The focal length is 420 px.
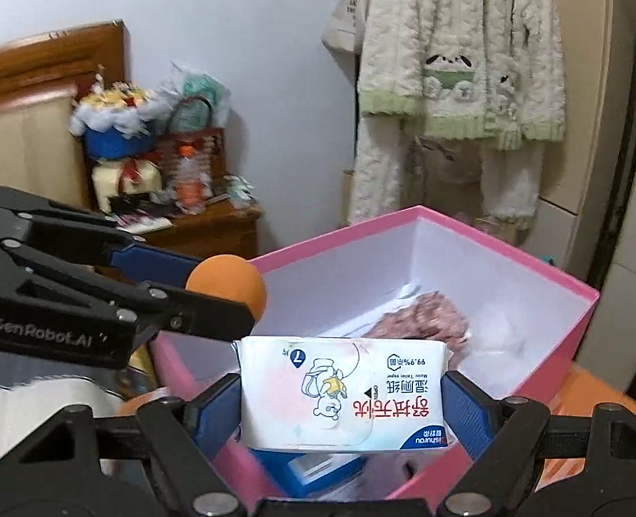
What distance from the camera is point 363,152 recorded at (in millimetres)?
966

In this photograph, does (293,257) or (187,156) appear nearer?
(293,257)

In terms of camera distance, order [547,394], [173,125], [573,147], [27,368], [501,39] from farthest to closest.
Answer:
[173,125]
[573,147]
[501,39]
[27,368]
[547,394]

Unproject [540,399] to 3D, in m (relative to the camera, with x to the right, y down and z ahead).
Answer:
(0.166, 0.104, 0.277)

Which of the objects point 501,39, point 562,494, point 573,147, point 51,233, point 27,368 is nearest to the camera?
point 562,494

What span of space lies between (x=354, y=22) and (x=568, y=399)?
1.251 meters

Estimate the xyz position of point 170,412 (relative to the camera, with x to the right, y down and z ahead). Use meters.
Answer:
(-0.033, 0.034, 0.087)

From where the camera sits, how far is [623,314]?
87.5 centimetres

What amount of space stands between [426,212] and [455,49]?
59.1 cm

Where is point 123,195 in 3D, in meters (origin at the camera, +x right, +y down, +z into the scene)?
(-0.521, -0.174, 1.055)

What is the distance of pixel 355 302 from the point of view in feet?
1.381

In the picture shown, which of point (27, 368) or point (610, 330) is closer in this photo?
point (27, 368)

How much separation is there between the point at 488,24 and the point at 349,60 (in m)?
0.664

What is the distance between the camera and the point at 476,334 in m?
0.348

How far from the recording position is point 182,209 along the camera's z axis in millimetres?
1076

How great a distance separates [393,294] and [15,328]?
395mm

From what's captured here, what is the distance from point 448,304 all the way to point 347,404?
258 millimetres

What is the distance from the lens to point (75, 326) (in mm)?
114

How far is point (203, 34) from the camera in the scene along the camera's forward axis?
46.07 inches

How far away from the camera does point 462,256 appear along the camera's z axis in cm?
39.3

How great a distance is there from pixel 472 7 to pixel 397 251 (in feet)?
2.294

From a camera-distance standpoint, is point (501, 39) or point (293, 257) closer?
point (293, 257)

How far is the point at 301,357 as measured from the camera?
5.36 inches
